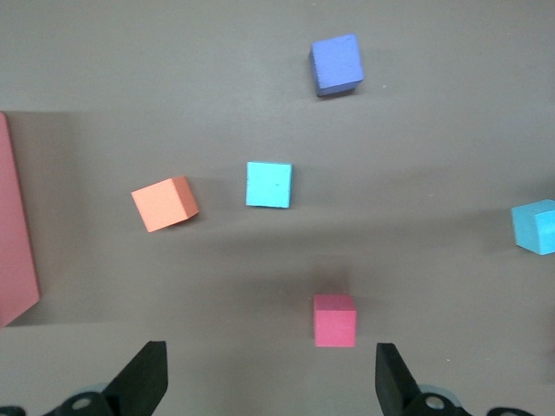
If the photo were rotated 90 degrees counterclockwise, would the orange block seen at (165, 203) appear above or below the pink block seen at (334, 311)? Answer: below
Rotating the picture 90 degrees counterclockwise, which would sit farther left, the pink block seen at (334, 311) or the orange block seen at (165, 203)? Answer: the orange block
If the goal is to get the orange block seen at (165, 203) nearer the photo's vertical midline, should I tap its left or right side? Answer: left
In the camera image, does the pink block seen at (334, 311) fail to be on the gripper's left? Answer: yes
